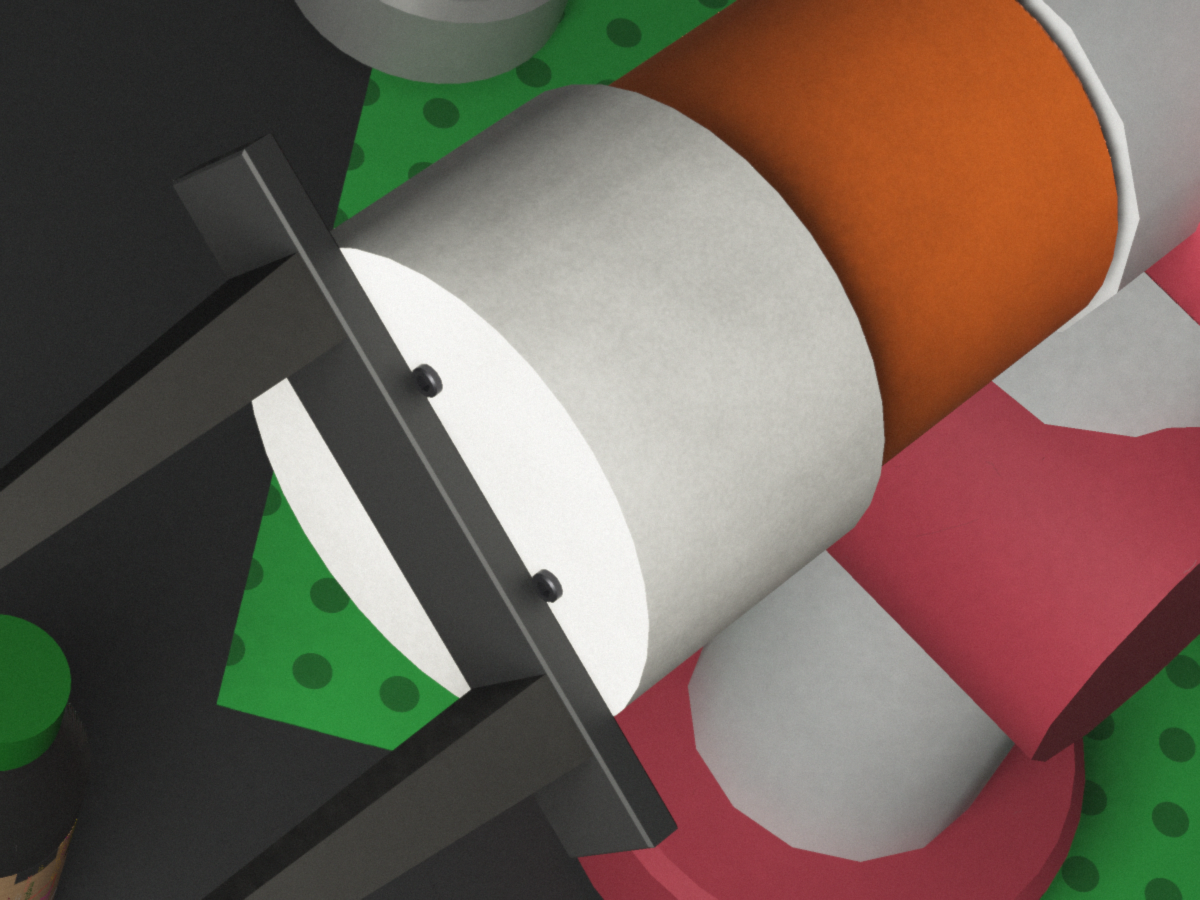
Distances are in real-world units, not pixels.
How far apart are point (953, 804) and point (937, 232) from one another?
1.207 ft

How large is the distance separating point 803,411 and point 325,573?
442mm

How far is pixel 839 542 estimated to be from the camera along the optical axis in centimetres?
85.3

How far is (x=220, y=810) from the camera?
3.167 feet

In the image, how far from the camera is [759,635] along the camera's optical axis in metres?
0.919

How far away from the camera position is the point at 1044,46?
615 millimetres

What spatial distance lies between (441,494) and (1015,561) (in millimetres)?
267

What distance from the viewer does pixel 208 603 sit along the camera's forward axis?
99.3 centimetres

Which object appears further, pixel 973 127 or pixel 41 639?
pixel 41 639

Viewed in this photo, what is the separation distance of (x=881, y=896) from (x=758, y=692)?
0.064 m

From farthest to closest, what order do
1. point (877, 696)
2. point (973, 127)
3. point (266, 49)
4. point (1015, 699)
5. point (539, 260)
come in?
point (266, 49) → point (877, 696) → point (1015, 699) → point (973, 127) → point (539, 260)

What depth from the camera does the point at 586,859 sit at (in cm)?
97.2

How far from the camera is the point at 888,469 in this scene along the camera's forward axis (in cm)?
82.9

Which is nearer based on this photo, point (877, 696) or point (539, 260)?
point (539, 260)

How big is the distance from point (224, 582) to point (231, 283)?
42.4 centimetres

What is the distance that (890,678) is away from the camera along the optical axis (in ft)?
2.915

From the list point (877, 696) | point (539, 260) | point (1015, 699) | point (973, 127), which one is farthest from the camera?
point (877, 696)

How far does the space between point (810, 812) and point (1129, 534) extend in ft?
0.524

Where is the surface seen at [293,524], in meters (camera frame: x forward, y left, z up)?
(1.010, 0.076, -0.019)

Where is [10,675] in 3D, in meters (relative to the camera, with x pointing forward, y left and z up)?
(0.839, 0.122, -0.047)

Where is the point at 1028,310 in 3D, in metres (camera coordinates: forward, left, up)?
(0.618, -0.065, 0.021)

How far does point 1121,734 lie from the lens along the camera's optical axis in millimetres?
1037
